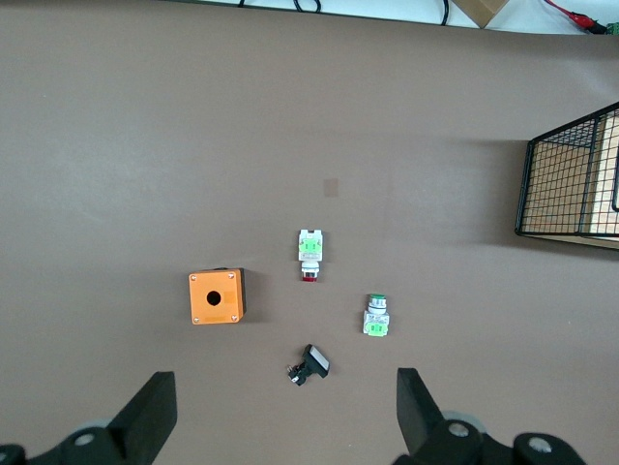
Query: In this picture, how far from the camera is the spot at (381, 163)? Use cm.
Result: Approx. 61.6 centimetres
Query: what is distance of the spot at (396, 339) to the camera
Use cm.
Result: Approx. 62.3 centimetres
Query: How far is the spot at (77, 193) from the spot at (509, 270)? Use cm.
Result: Approx. 72.9 centimetres
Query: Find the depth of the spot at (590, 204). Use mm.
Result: Approx. 465 millimetres
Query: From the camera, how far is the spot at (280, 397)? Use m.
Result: Approx. 0.627 metres
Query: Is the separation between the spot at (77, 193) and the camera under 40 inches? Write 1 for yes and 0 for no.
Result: 1
